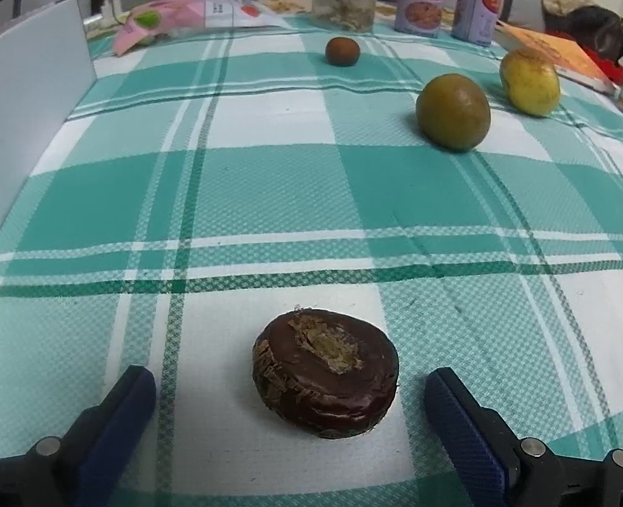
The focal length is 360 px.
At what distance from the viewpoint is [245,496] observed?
88 mm

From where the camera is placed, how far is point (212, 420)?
0.337ft

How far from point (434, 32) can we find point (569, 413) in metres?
0.47

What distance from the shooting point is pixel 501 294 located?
13.9cm

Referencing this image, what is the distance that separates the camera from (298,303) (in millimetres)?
133

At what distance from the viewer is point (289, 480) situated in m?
0.09

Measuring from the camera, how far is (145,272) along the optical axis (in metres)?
0.14

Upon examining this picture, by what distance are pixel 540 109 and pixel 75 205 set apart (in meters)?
0.36

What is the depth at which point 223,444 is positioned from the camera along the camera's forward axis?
98 millimetres

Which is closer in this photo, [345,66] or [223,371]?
[223,371]

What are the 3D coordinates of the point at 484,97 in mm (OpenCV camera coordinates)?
(108, -97, 190)

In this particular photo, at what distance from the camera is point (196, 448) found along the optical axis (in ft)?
0.32

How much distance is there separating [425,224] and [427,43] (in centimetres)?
34.7

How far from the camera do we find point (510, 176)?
0.20 m

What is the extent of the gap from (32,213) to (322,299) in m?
0.17

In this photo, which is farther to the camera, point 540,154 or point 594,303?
point 540,154

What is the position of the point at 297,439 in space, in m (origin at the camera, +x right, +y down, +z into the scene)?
(-0.004, 0.057, 0.101)

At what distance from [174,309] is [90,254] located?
0.186ft

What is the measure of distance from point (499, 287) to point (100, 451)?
0.16 m

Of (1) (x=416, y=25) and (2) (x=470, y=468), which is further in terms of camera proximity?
(1) (x=416, y=25)

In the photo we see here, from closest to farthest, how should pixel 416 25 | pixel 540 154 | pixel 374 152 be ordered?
pixel 374 152, pixel 540 154, pixel 416 25

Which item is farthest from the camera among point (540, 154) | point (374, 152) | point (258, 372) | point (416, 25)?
point (416, 25)

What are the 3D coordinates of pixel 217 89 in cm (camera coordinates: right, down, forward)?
(-7.3, -13.2, 25.7)
